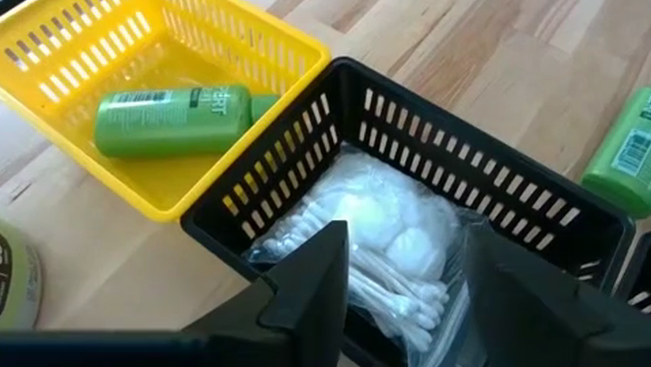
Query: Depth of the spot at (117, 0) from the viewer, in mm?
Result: 267 millimetres
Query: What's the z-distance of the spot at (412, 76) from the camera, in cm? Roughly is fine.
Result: 28 centimetres
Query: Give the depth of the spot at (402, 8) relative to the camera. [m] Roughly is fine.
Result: 0.30 metres
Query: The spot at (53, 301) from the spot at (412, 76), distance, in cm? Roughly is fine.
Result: 23 centimetres
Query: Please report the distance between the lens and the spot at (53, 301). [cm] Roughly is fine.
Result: 22 centimetres
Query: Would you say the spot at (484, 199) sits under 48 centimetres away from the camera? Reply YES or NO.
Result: YES
